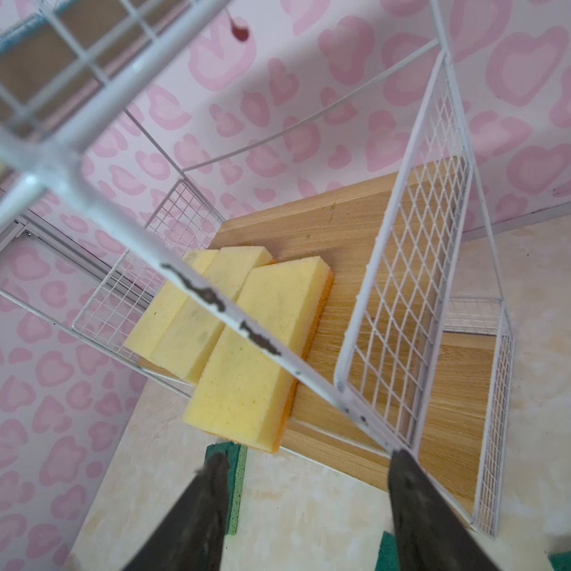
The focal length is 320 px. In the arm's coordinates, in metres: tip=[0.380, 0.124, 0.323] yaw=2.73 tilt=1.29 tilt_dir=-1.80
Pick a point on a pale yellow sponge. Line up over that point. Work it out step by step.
Pale yellow sponge: pixel (240, 403)
Spot straight below the gripper: (499, 566)
Gap right in the image ≈ -0.069 m
Gap up in the image ≈ 0.054 m
Image right, in the arm's axes = (cos(yaw), sin(yaw)) = (cos(2.73), sin(2.73)) = (-0.916, 0.400)
Image up, in the arm's axes = (-sin(yaw), cos(yaw)) = (-0.400, -0.916)
Move = gap right · image right + gap up · image up = -0.069 · (-0.916, 0.400) + 0.054 · (-0.400, -0.916) = (0.042, -0.077) m
New position = tip + move = (0.380, 0.124) + (0.042, -0.077) = (0.422, 0.047) m
Length of the move = √(0.042² + (-0.077)²) = 0.088 m
Lined up before the move (within 0.02 m)? 0.088 ≥ 0.02, so no
